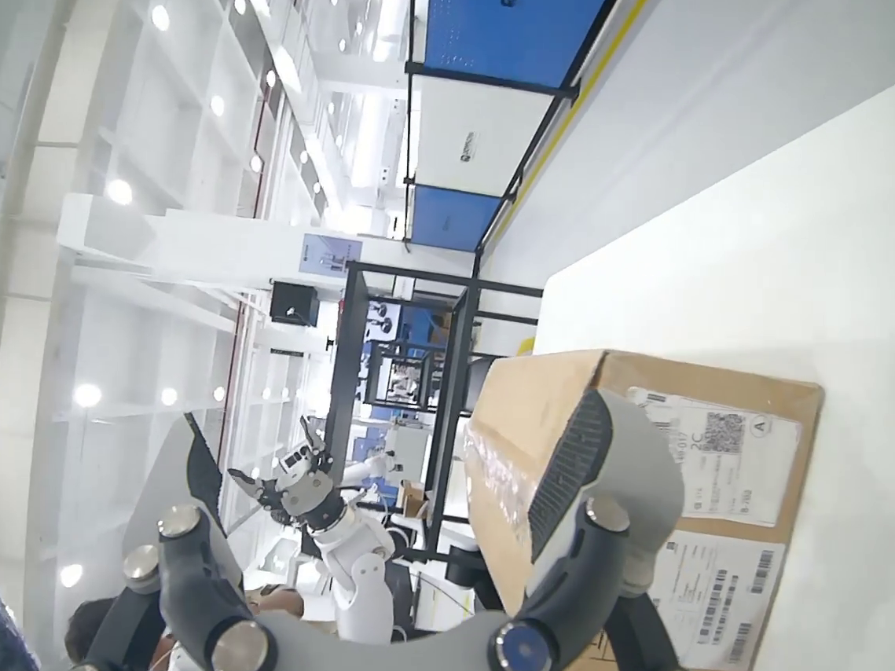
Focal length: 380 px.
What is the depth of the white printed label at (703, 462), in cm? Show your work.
True size ≈ 7.8 cm
Edge pixels: (692, 516), (716, 405)
Size in pixels = sqrt((716 - 692)^2 + (516 - 405)^2) = 114 px
Distance = focal length * true size / size in pixels = 380 * 7.8 / 114 = 26.0 cm
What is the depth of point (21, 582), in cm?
281.2
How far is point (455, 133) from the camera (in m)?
3.092
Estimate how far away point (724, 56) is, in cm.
118.3
